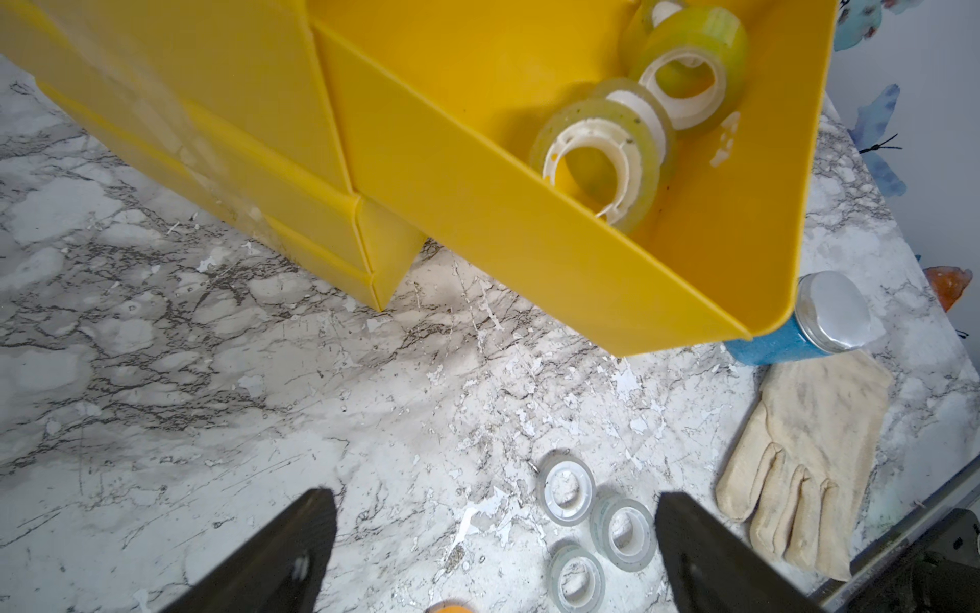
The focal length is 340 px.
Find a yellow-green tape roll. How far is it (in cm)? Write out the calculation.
Pixel: (593, 124)
Edge pixels: (551, 118), (656, 192)
Size in pixels = √((656 − 551)² + (192 − 118)²) = 128 px
Actual size ≈ 4.7 cm
Distance = focal length × actual size ÷ size in pixels = 340 × 4.7 ÷ 128 = 12.5 cm
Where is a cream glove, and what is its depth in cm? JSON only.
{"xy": [798, 467], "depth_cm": 31.3}
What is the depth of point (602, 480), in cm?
28.0
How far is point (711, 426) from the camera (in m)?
0.314
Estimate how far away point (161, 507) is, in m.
0.211
